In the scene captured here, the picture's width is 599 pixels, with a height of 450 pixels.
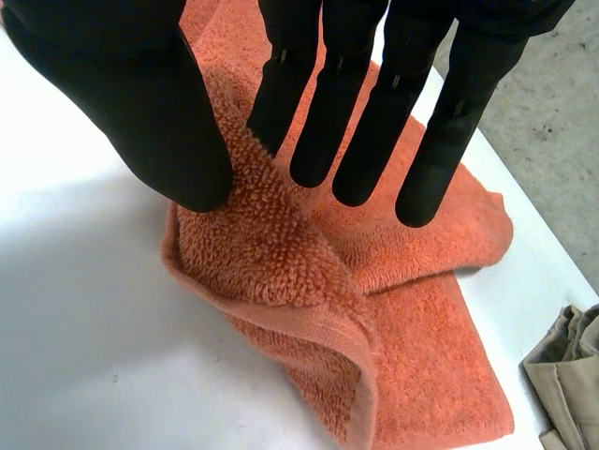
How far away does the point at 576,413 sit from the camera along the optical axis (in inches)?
9.42

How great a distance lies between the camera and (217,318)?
0.535 ft

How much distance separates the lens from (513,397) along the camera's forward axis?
264mm

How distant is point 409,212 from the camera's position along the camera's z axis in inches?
5.30

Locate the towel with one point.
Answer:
[280,282]

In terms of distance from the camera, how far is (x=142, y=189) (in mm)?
170
